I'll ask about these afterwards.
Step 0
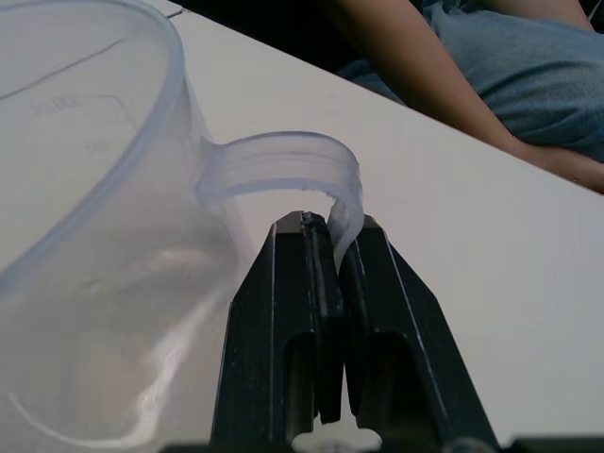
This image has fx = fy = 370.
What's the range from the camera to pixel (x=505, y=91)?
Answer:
451 mm from the camera.
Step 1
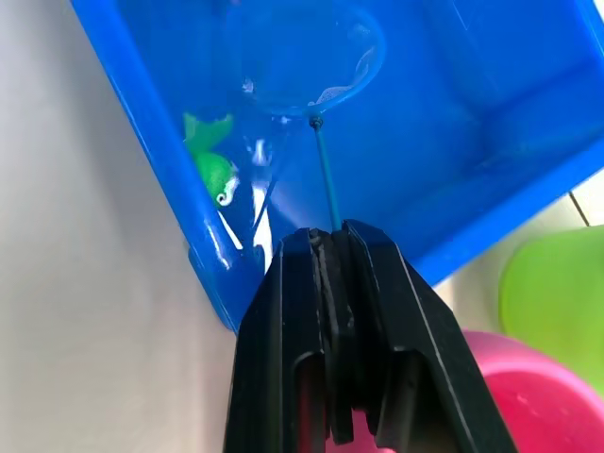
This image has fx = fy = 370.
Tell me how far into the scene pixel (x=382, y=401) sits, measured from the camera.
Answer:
60 mm from the camera.
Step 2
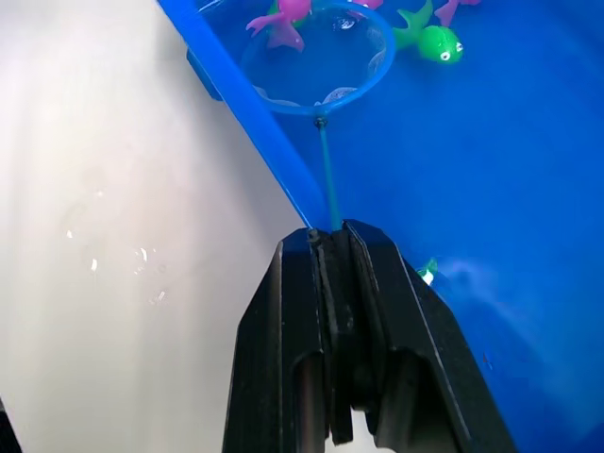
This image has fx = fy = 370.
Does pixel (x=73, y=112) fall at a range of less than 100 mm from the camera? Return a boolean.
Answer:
False
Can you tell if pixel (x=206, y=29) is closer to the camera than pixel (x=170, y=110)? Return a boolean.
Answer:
True
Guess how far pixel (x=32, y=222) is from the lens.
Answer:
I'd say 209 mm.
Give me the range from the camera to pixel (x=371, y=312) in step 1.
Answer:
62 mm from the camera.
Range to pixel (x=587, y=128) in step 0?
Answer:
Estimated at 397 mm.
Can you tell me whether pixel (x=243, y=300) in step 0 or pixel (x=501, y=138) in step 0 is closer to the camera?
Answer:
Pixel (x=243, y=300) in step 0 is nearer the lens.
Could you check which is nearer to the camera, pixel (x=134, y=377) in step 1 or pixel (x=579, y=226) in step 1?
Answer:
That's pixel (x=134, y=377) in step 1.
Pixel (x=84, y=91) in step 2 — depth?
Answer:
234 mm.
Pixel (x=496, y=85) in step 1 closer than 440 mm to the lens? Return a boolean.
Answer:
True
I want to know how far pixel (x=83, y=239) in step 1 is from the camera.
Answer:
Pixel (x=83, y=239) in step 1 sits about 165 mm away.
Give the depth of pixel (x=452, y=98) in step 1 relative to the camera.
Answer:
Roughly 214 mm.
